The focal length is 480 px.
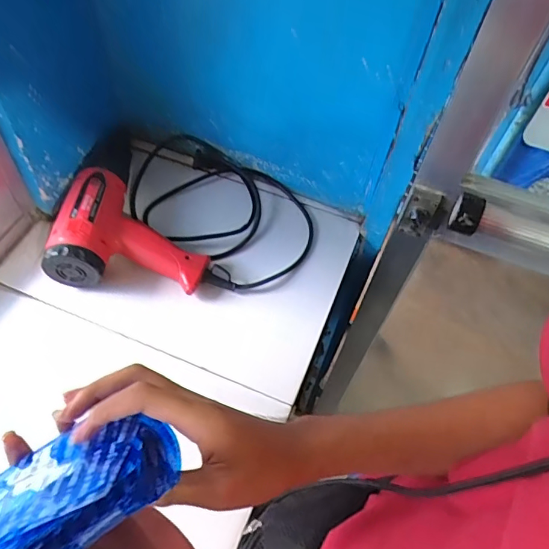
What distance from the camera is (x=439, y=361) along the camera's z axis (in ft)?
5.15

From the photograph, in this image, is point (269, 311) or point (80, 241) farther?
point (269, 311)

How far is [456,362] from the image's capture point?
1.56 metres

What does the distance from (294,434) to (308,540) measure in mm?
170

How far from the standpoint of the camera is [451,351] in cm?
158.6

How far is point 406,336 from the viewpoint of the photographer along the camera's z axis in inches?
62.70

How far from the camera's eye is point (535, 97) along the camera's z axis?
1259 millimetres

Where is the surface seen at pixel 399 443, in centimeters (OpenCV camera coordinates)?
(8.9, 12.1, 34.4)

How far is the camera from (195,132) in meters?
0.71

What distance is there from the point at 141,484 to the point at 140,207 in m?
0.55

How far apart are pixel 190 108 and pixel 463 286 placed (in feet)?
4.23

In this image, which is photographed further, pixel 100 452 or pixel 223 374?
pixel 223 374

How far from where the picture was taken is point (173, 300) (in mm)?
608

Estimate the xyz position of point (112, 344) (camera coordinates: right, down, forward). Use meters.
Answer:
(-0.195, 0.084, 0.579)

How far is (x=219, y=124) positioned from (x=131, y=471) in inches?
21.20

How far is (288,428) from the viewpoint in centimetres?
33.6

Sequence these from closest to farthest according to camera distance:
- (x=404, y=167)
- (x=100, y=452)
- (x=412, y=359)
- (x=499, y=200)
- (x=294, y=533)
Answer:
(x=100, y=452) < (x=294, y=533) < (x=499, y=200) < (x=404, y=167) < (x=412, y=359)

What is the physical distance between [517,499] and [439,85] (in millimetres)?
437

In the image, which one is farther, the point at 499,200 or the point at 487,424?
the point at 499,200

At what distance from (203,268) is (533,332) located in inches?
53.94

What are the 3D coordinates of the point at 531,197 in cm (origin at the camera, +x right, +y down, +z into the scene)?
(28.5, -8.5, 53.2)

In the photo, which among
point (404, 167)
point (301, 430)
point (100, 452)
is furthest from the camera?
point (404, 167)

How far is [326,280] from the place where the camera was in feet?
2.15
